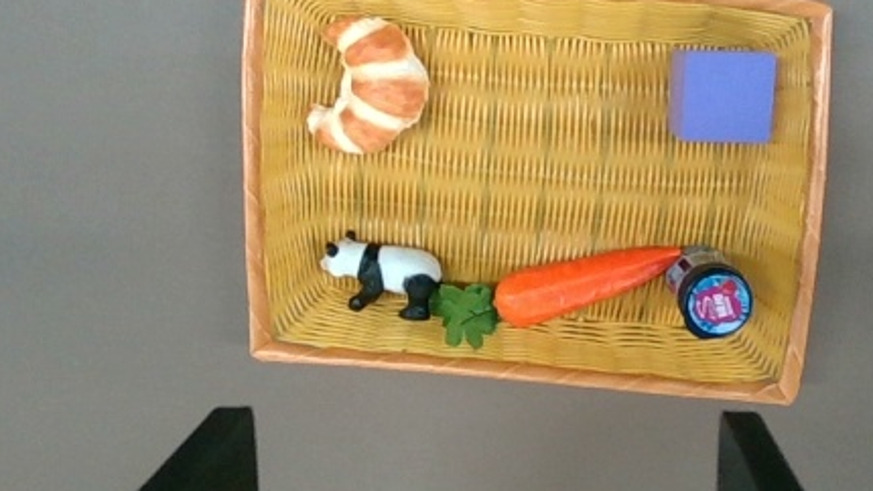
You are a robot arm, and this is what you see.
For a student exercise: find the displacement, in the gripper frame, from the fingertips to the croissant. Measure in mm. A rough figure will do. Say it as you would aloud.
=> ninety-two millimetres left; eighty-three millimetres up; three hundred eighty-nine millimetres forward
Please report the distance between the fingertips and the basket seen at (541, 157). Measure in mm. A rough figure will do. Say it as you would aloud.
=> four hundred thirty-eight millimetres
